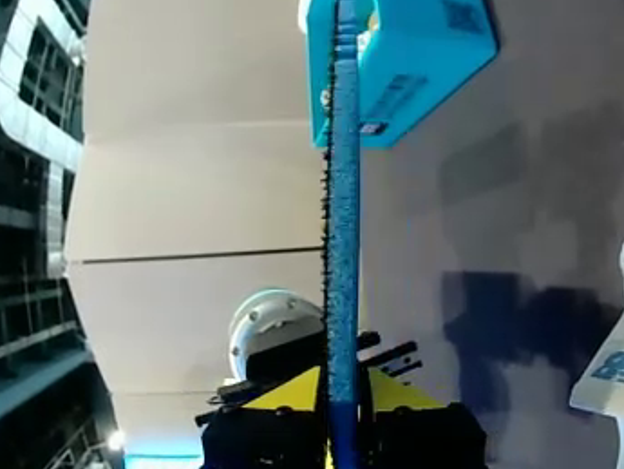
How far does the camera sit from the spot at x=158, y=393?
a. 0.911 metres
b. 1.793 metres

b

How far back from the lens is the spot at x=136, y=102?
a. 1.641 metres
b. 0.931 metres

a

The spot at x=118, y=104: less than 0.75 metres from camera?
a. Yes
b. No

b

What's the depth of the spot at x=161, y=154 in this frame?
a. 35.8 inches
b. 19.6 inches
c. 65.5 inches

c

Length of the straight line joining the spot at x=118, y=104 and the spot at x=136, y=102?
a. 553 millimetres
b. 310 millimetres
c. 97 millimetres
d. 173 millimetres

c

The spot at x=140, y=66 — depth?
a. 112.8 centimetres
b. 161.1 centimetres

b

